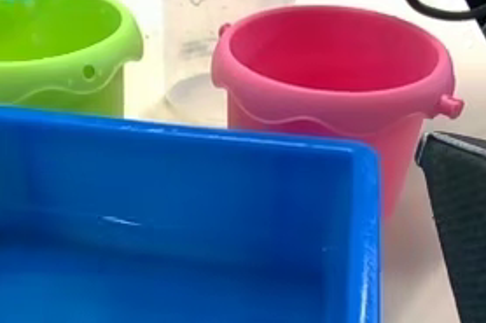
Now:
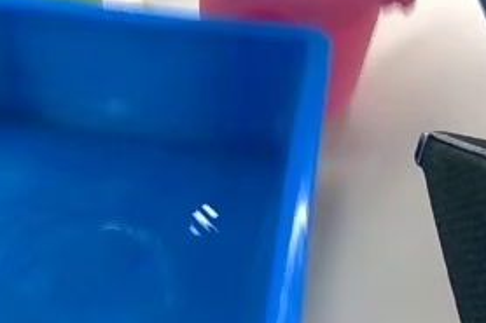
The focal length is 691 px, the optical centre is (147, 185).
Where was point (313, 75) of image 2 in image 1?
[366, 196]
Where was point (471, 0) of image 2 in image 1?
out of view
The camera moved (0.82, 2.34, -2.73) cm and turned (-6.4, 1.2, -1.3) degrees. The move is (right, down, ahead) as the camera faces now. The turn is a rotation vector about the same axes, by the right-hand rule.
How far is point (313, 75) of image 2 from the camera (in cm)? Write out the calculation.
In image 1: (366, 196)
Lens distortion: small
With the camera's turn undone = (366, 196) rotated by (6.4, -1.2, 1.3) degrees = (352, 124)
Shift in y = 124 - 75 = 49 px
Pixels from centre = 124 - 185 = -61 px
Depth = (focal length * move down - pixels from centre * move ahead) / shift = (691 * 2.34 - (-61) * (-2.73)) / 49 = (1616.94 - 166.53) / 49 = 1450.41 / 49 = 29.6 cm
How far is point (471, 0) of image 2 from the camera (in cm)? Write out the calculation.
In image 1: out of view, so can't triangulate
Depth: about 51.6 cm
